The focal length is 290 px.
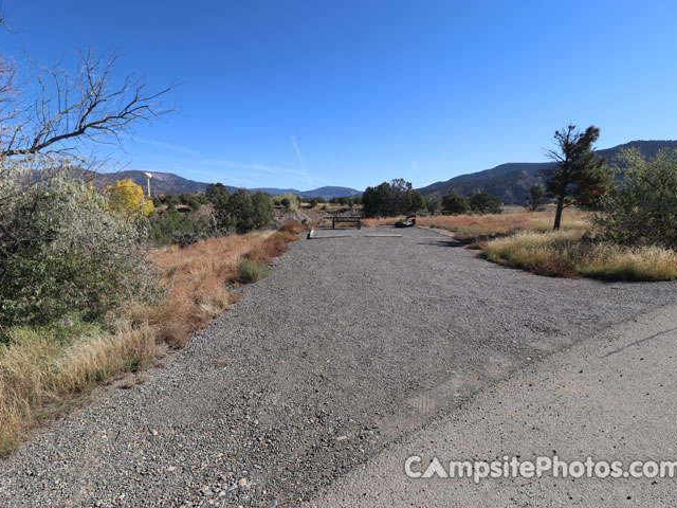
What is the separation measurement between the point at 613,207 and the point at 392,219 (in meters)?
19.1

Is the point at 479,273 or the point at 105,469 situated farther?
the point at 479,273

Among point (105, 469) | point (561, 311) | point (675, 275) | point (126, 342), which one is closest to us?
point (105, 469)

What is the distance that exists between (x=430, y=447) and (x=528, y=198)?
7140 cm

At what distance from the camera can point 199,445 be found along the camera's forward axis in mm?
2401

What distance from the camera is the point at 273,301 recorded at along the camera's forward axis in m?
6.43

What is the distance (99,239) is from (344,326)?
431cm

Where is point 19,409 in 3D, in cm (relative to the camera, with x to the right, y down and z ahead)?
(-299, 145, 256)

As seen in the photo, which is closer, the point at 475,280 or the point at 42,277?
the point at 42,277

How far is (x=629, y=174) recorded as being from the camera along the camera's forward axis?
10.6m

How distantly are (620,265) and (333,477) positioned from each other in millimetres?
9430

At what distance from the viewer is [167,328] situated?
4456 mm

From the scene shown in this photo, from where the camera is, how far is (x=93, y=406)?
9.19ft

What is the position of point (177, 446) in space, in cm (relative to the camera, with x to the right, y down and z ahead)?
(-137, 162, 237)

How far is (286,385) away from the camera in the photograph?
10.8ft

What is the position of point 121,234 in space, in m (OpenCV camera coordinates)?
(-3.93, -0.35, 5.02)

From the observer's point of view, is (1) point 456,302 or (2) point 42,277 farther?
(1) point 456,302

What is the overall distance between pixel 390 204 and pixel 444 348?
124 feet

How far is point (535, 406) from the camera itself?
9.27ft

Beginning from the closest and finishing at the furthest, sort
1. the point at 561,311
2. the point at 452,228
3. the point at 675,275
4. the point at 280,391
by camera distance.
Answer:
the point at 280,391
the point at 561,311
the point at 675,275
the point at 452,228

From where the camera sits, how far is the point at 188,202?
5460cm

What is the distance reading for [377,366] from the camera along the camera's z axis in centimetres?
369

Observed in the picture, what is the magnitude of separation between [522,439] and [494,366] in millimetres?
1296
